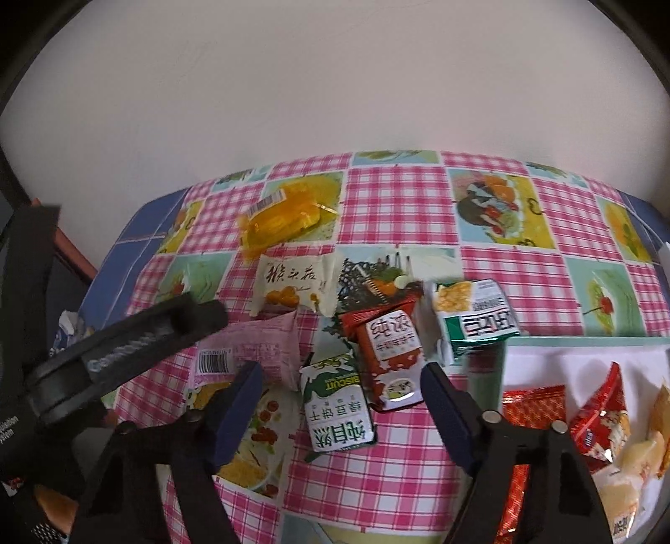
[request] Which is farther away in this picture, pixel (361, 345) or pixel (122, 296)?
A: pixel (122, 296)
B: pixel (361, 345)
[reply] A
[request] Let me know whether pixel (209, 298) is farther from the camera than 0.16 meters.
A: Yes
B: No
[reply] A
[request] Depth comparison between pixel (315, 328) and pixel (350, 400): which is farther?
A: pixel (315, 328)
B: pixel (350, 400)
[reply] A
